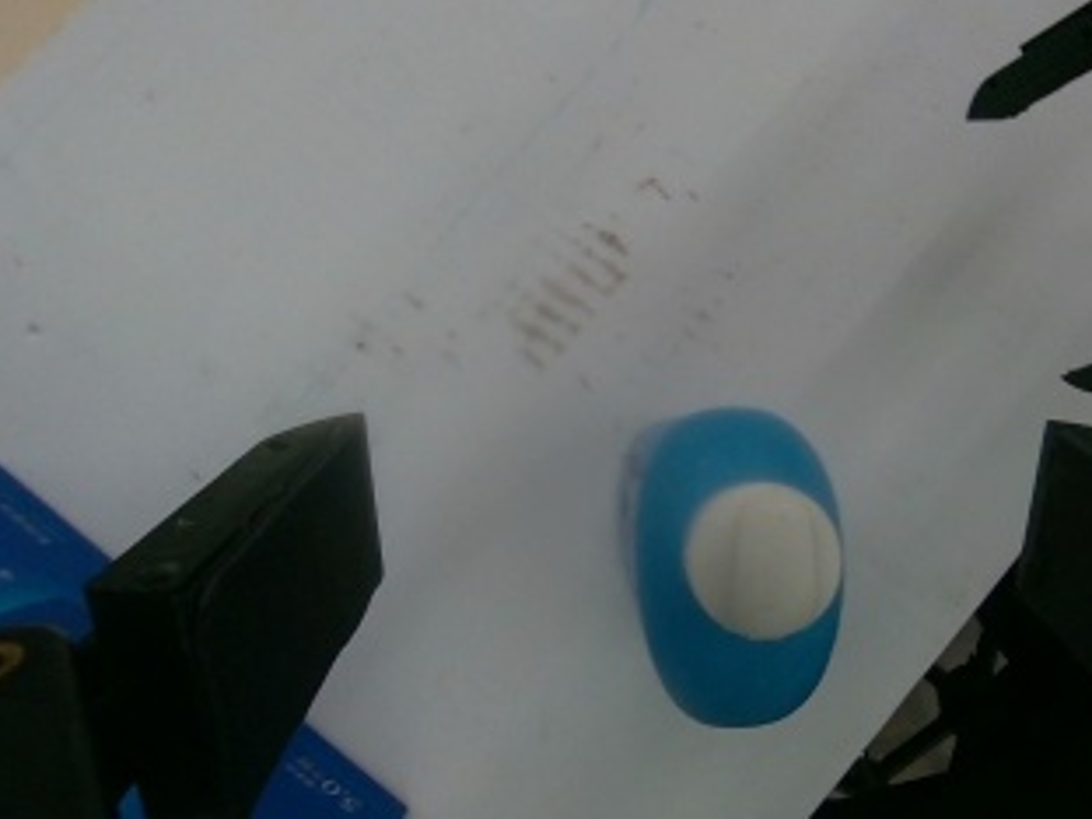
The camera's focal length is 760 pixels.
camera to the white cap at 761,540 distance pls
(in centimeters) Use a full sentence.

The white cap at 761,540 sits 15.2 centimeters from the camera.

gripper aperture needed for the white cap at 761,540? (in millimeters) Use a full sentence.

Side to side, the width of the white cap at 761,540 is about 31 millimeters.

